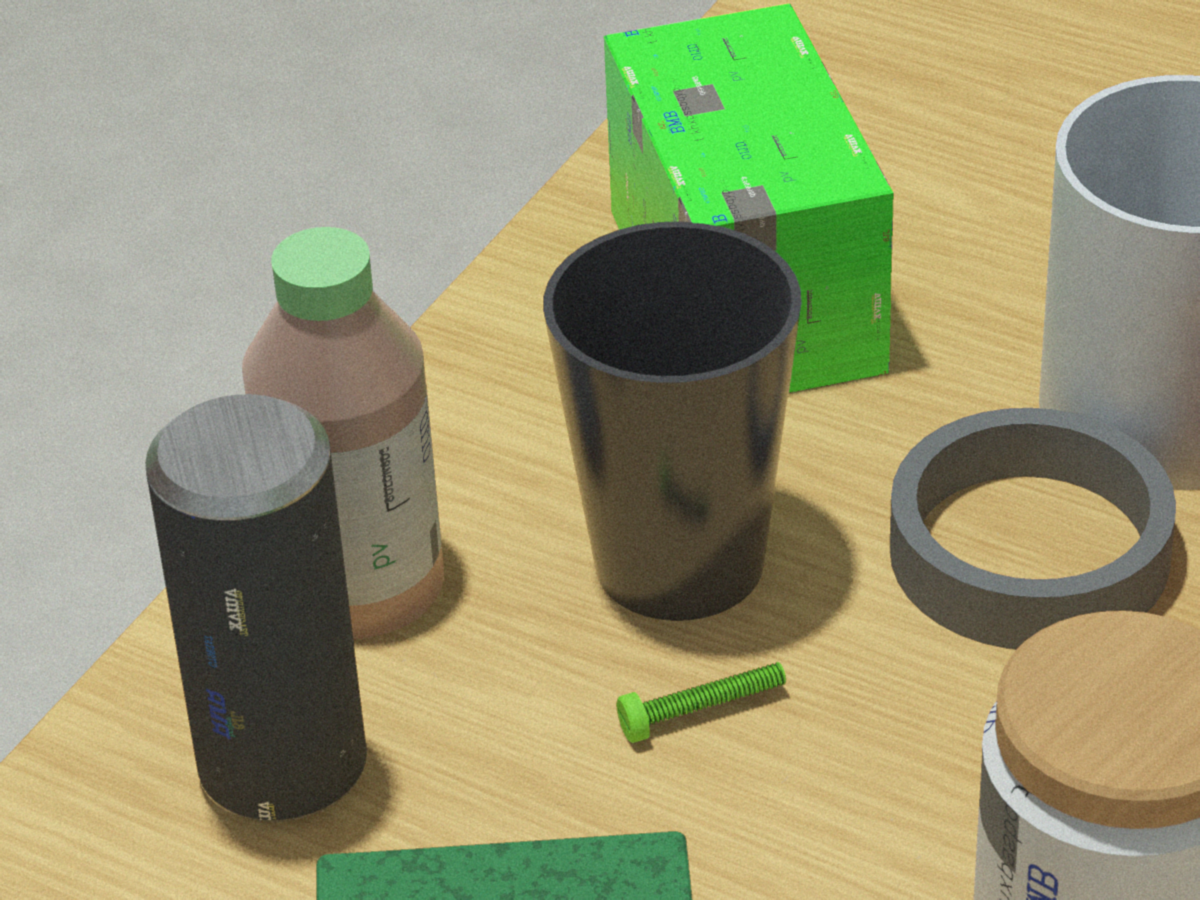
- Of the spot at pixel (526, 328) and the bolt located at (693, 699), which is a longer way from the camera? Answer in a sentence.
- It would be the spot at pixel (526, 328).
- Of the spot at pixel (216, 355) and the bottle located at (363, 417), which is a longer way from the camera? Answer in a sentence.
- It would be the spot at pixel (216, 355).
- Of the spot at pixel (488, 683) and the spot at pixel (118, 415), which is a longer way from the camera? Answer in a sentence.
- It would be the spot at pixel (118, 415).
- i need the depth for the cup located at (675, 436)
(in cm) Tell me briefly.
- 99.8 centimeters.
